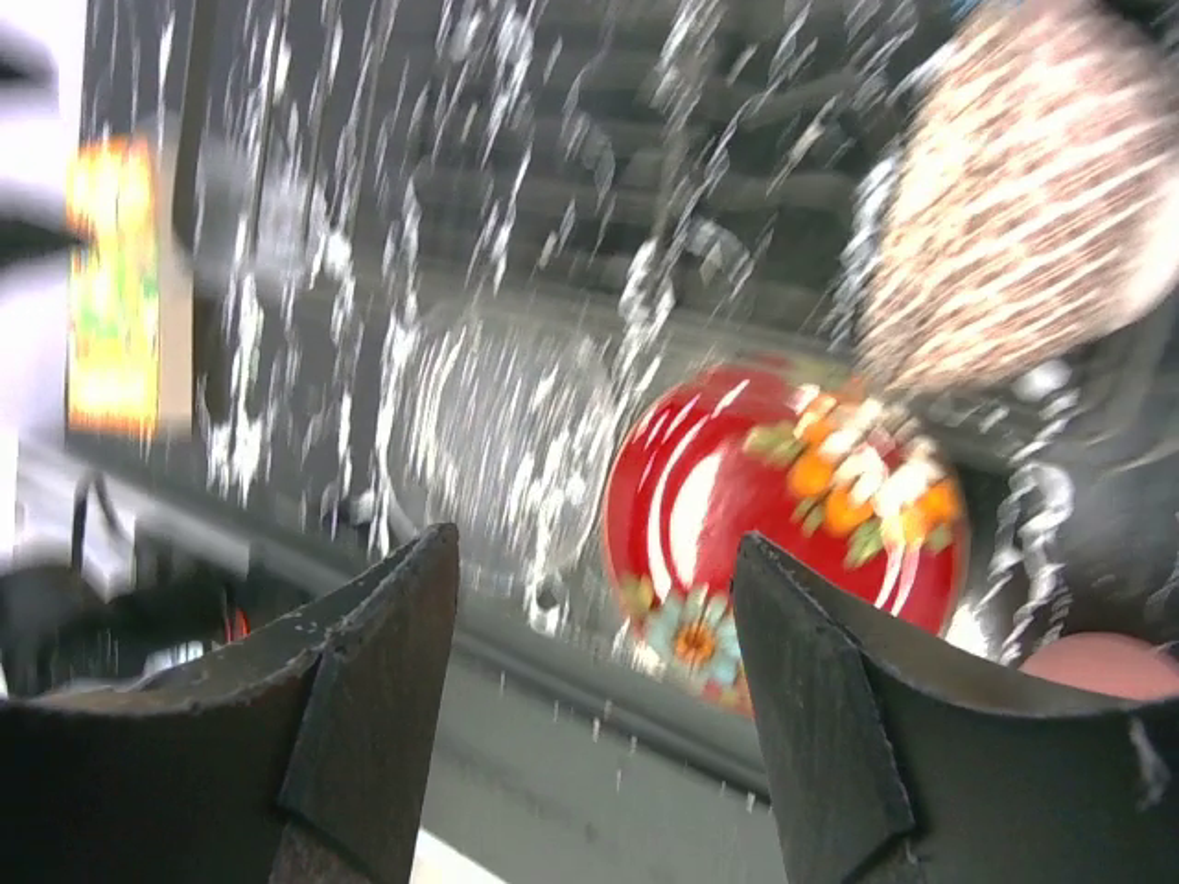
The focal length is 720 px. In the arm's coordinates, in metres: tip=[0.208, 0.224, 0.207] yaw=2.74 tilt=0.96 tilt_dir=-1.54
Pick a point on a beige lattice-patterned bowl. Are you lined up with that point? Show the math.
Beige lattice-patterned bowl: pixel (1032, 221)
Spot straight below the gripper: (814, 481)
Error right in the image ≈ 0.081 m
Error up in the image ≈ 0.092 m
Image right, in the arm's axes = (cos(yaw), sin(yaw)) = (cos(2.74), sin(2.74)) = (-0.920, 0.391)
Image up, in the arm's axes = (-sin(yaw), cos(yaw)) = (-0.391, -0.920)
Move = error right × image right + error up × image up = 0.081 × (-0.920, 0.391) + 0.092 × (-0.391, -0.920) = (-0.110, -0.053) m
Target = tip + move = (0.208, 0.224) + (-0.110, -0.053) = (0.098, 0.171) m
Distance to move = √((-0.110)² + (-0.053)²) = 0.122 m
Lined up (within 0.02 m)? 0.122 ≥ 0.02, so no
